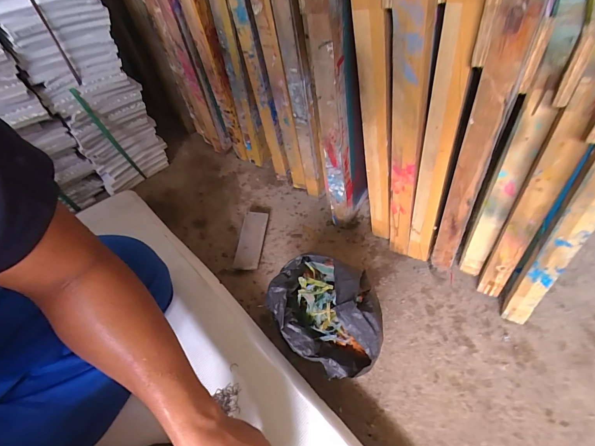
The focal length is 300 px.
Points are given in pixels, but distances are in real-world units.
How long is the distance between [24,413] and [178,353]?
16.9 centimetres

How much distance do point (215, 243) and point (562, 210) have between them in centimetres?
57.5

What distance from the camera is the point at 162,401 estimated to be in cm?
32.6

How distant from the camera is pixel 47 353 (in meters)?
0.35

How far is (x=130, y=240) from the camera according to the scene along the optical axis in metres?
0.46

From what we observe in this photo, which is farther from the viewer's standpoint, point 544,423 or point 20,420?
point 544,423

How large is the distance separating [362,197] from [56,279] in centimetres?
54.1

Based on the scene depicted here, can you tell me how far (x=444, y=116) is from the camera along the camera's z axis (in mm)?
395

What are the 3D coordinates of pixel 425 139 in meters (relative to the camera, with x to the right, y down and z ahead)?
(0.181, -0.117, 0.427)

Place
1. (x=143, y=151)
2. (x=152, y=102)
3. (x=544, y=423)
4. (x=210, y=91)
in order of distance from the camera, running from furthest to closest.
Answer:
(x=152, y=102)
(x=143, y=151)
(x=210, y=91)
(x=544, y=423)

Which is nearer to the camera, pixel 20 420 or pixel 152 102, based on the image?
pixel 20 420

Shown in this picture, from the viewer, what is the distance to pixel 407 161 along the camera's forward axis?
1.507 feet

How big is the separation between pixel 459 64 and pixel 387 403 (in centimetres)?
49.4

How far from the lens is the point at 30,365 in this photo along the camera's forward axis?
344 millimetres

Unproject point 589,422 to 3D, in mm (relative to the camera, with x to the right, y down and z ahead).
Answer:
(452, 310, 460)

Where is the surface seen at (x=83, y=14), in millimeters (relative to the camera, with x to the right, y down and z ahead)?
(-336, -328, 488)

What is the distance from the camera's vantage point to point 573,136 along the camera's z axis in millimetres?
321

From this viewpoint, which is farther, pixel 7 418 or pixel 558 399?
pixel 558 399

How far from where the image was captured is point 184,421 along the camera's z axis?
0.33 metres

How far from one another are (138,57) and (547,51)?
2.679 feet

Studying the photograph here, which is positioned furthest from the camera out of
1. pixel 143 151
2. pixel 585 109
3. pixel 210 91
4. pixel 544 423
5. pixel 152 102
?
pixel 152 102

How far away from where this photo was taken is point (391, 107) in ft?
1.38

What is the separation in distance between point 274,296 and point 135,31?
2.209ft
